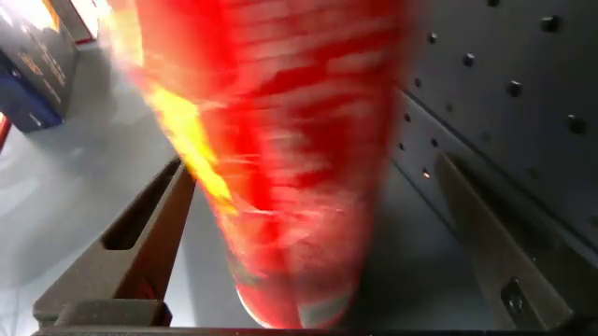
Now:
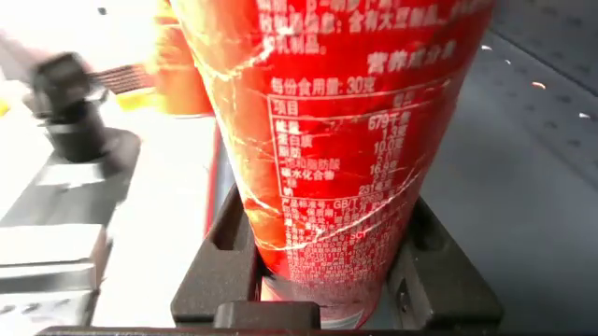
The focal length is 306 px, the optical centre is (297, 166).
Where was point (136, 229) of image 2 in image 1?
out of view
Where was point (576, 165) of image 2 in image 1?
[410, 178]
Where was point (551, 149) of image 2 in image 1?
[389, 160]
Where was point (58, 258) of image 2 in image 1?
out of view
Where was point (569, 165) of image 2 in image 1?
[405, 178]
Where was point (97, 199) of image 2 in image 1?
out of view
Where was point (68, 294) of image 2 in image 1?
out of view
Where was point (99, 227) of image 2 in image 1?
out of view
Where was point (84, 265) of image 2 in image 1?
out of view
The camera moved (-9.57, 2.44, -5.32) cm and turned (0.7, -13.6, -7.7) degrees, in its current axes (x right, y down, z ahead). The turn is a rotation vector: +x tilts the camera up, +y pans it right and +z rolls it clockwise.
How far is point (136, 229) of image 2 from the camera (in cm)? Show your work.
In image 1: out of view, so can't triangulate
Depth by eye ≈ 41.9 cm
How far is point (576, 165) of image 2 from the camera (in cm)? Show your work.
In image 1: (410, 178)
Lens distortion: small
Without the rotation = (410, 178) rotated by (-0.7, 13.6, 7.7) degrees = (499, 206)
Shift in x = 499 - 576 = -77 px
Pixels from centre = 499 - 297 = 202 px
Depth = (focal length × move right - pixels from centre × move ahead) / shift = (306 × (-9.57) - 202 × (-5.32)) / (-77) = (-2928.42 - (-1074.64)) / (-77) = -1853.78 / (-77) = 24.1 cm
